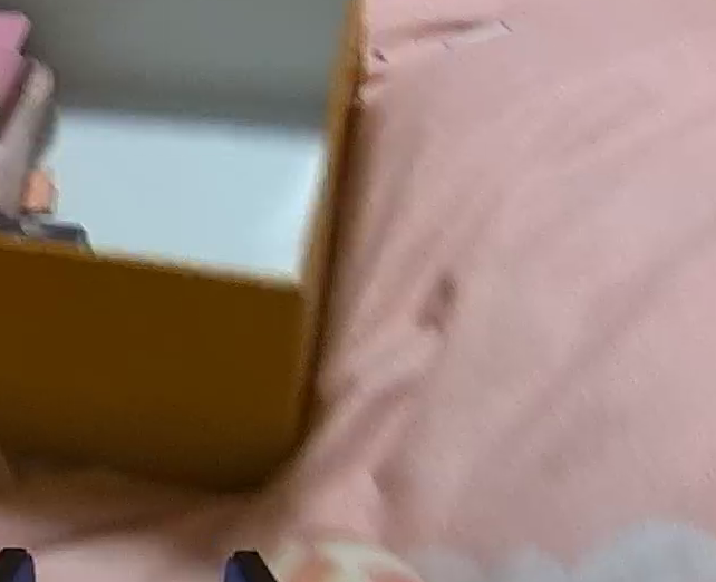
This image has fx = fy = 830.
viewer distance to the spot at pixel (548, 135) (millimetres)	301
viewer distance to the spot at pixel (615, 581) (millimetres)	189
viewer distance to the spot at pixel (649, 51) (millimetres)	339
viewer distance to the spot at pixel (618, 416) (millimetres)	211
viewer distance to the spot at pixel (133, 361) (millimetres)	229
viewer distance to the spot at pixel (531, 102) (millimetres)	318
